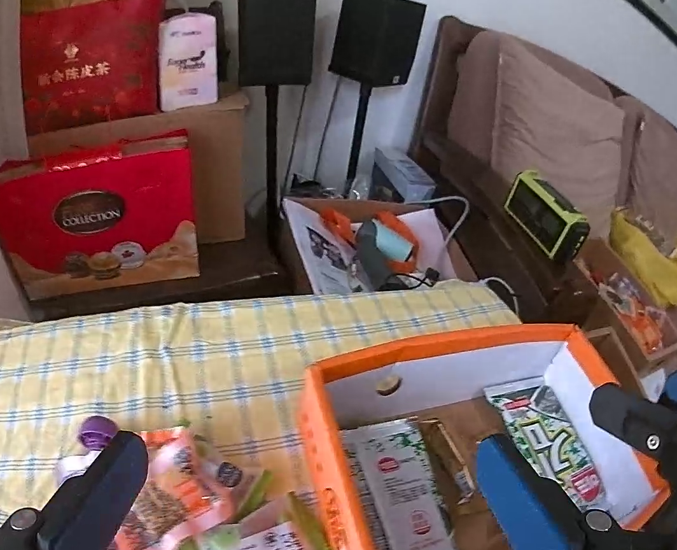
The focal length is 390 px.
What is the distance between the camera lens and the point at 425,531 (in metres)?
0.207

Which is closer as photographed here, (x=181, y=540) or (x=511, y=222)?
(x=181, y=540)

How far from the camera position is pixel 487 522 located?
0.226 m

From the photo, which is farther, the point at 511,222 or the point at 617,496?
the point at 511,222

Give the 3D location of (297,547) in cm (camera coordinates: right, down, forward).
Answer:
(-2.3, 16.2, 19.5)

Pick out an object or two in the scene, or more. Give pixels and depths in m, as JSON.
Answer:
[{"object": "checked cloth", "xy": [161, 353], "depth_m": 0.301}]

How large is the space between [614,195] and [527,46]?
19.67 inches

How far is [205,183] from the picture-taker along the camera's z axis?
0.632m

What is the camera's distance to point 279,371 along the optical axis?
31.2 centimetres

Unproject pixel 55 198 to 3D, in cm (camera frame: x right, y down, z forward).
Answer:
(-40.0, -12.3, 45.2)

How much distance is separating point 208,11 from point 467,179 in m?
0.683

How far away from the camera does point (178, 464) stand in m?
0.201

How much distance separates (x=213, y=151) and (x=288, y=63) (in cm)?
22.9

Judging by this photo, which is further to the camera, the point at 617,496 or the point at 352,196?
the point at 352,196

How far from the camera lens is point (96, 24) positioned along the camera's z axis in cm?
41.0

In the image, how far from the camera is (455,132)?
0.991m

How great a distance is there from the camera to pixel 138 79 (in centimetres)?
50.0

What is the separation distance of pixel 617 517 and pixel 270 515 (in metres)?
0.290
